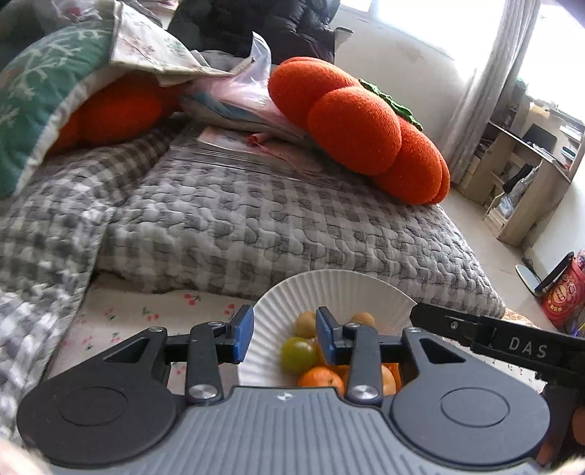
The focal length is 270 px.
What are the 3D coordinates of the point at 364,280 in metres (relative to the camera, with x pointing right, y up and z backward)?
(0.086, -0.033, -0.284)

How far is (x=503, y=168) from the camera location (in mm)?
1705

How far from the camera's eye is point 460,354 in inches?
2.73

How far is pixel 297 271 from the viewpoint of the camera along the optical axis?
27.6 centimetres

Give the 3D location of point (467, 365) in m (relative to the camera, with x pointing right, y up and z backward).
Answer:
(0.054, -0.034, -0.062)

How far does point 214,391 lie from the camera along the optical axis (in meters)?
0.060

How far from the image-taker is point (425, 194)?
14.24 inches

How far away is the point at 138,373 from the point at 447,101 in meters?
2.486

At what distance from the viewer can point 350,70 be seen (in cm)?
169.0

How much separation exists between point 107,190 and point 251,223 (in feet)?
0.623

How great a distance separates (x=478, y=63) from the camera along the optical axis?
4.419 feet

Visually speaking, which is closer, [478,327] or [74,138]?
[478,327]

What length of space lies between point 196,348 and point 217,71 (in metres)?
0.440

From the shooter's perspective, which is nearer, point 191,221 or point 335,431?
point 335,431

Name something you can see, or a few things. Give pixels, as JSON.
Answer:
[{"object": "bright window", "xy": [451, 24]}]

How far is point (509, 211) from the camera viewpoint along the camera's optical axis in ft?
4.603

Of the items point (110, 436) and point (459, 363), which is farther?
point (459, 363)

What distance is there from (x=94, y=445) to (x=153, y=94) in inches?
17.84
